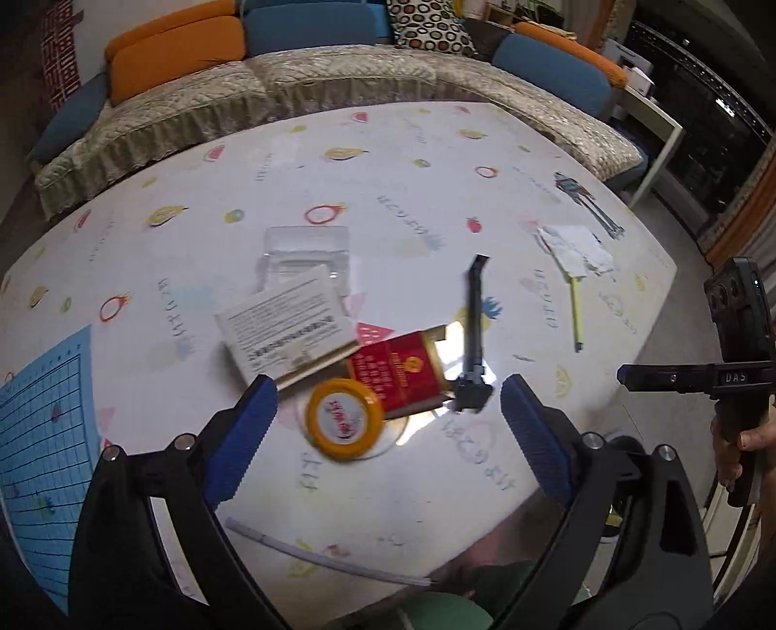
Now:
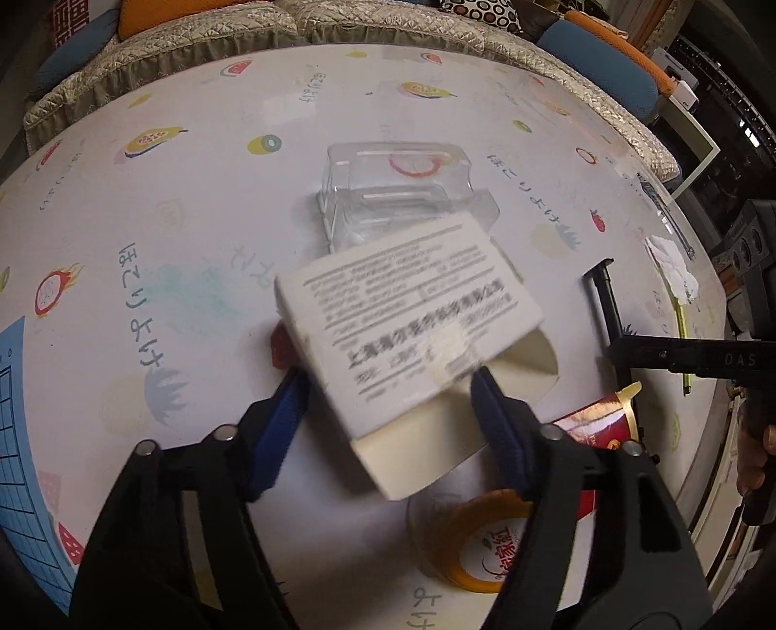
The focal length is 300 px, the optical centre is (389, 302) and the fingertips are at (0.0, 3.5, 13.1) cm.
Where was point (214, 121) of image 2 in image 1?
[203, 200]
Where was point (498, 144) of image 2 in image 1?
[392, 184]
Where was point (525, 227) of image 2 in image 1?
[393, 243]
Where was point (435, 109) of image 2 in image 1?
[348, 167]
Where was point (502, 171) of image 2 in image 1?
[386, 206]
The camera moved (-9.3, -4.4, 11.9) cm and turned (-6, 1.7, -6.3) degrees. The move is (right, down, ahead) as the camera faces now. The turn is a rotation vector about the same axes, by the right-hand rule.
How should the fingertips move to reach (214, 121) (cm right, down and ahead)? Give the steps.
In image 1: (203, 200)
Lens distortion: too large to triangulate
Depth ≈ 18.4 cm
Right of the camera ≈ -14.6 cm
Down from the camera ≈ -15.1 cm
Offset = (right, down, depth) - fingertips = (-14.6, -15.1, 18.4) - (0.0, 3.5, 13.1) = (-14.6, -18.6, 5.3) cm
If I closed now, would that point be between the fingertips? no
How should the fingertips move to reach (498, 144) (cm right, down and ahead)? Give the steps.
In image 1: (392, 184)
Lens distortion: too large to triangulate
Depth ≈ 24.3 cm
Right of the camera ≈ 10.4 cm
Down from the camera ≈ -15.1 cm
Offset = (right, down, depth) - fingertips = (10.4, -15.1, 24.3) - (0.0, 3.5, 13.1) = (10.4, -18.6, 11.2) cm
If I closed now, would that point be between the fingertips? no
